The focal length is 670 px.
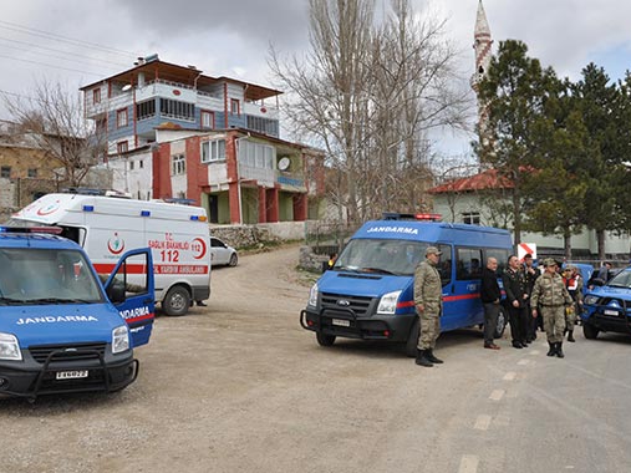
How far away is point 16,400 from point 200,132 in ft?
127

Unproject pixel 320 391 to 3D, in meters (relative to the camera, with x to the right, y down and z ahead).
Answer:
(0.07, 2.02, 8.67)

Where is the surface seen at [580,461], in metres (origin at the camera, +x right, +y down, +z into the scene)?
(2.39, 2.02, 5.87)

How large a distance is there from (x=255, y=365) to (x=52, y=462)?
190 inches

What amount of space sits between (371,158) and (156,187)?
22570 mm

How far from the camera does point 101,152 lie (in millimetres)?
43321

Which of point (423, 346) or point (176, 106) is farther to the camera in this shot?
point (176, 106)

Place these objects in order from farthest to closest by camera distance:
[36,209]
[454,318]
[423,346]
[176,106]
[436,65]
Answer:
[176,106] > [436,65] > [36,209] > [454,318] > [423,346]

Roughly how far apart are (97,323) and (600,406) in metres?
6.15

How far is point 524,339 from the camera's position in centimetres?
1370

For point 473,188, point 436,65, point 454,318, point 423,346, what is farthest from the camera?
point 473,188

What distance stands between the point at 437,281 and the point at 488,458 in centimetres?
505

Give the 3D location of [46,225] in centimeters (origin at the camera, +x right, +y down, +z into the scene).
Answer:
(-566, -22, 1437)

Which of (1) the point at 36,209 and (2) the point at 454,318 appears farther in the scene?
(1) the point at 36,209

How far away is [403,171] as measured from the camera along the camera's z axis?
29.7 meters

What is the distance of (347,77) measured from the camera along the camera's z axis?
97.6ft

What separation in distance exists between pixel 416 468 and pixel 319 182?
31.2 meters

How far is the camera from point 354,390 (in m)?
8.80

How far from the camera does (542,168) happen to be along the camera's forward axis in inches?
1134

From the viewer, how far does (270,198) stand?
46587 mm

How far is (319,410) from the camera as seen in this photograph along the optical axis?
7.69 m

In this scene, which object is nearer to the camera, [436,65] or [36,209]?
[36,209]

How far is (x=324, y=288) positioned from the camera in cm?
1155
